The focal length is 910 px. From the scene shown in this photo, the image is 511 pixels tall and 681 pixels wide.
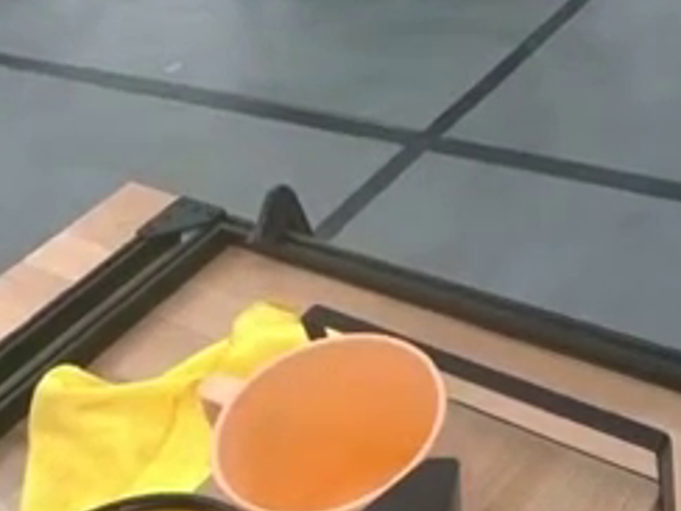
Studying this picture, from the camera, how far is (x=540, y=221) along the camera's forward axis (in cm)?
239.8

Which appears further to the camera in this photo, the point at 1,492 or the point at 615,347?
the point at 1,492

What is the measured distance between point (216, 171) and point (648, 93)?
4.585 feet

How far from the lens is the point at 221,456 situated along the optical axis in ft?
1.068

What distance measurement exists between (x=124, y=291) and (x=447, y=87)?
2404mm

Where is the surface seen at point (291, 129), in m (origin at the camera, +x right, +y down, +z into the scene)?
(-0.143, -0.412, 3.177)

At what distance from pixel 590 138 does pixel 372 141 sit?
712 mm

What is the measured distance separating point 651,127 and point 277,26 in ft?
5.881

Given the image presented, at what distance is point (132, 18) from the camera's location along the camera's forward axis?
4356mm

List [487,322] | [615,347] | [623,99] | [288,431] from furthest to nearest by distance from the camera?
[623,99], [487,322], [615,347], [288,431]

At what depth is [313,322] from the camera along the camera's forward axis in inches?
18.97

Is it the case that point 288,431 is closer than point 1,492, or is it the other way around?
point 288,431

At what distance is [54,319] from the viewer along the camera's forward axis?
0.850 m

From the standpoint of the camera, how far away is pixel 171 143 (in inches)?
130.59

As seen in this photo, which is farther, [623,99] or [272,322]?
[623,99]

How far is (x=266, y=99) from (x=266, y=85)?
0.104 m

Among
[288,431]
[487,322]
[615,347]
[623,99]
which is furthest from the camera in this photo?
[623,99]

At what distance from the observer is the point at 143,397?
27.84 inches

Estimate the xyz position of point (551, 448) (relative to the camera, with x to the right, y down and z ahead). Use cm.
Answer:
(9.6, 8.8, 39.9)

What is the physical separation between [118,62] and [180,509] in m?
3.861

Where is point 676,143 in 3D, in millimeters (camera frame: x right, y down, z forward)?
(964, -325, 2513)

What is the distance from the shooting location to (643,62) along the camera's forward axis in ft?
9.571

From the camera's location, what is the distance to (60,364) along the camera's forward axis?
799mm
